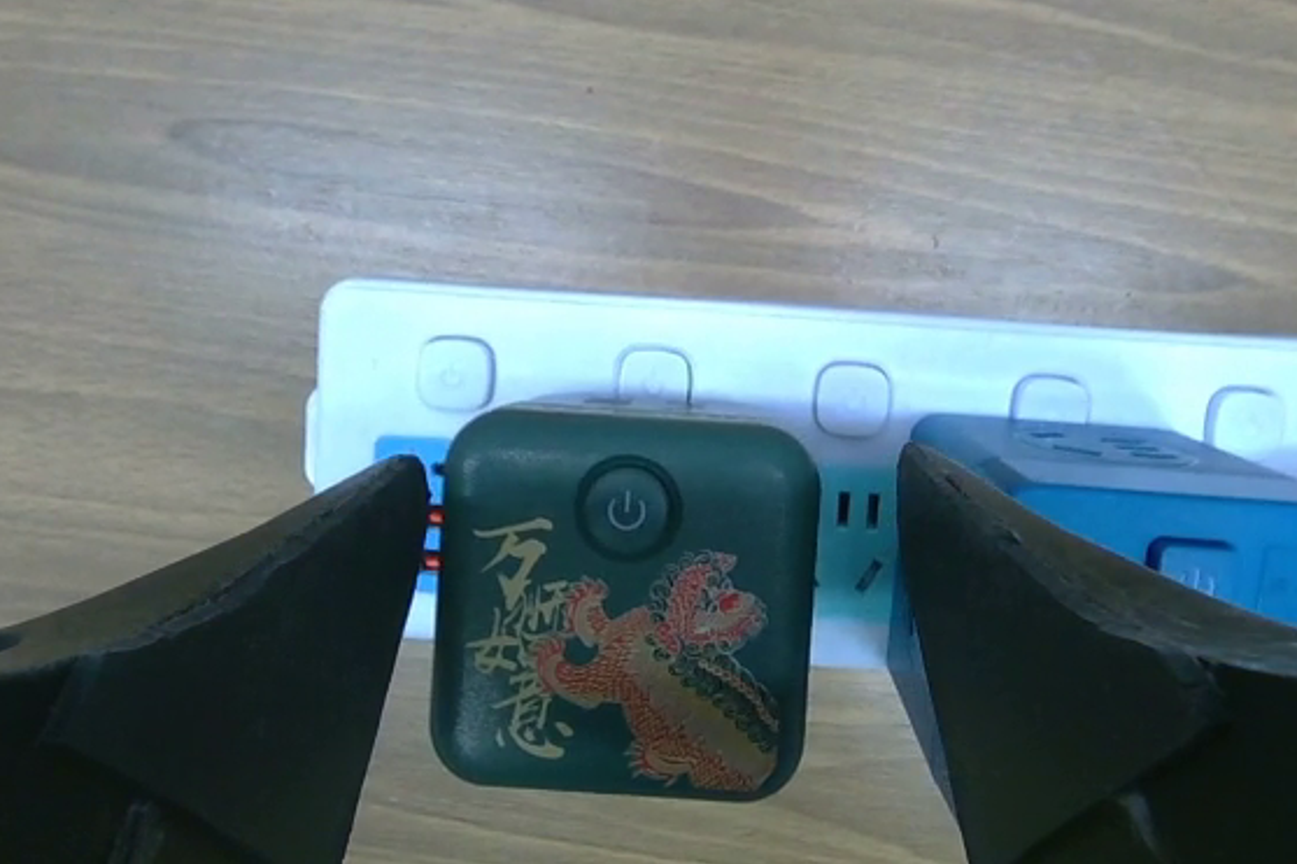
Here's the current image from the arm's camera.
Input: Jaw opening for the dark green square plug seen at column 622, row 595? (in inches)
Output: 2.2 inches
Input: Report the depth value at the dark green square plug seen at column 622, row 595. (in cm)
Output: 13.8 centimetres
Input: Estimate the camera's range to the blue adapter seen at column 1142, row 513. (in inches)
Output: 5.4 inches
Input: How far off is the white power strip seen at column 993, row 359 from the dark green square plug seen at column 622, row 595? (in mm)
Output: 99 millimetres
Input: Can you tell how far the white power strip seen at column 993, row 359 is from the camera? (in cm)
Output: 19.3 centimetres
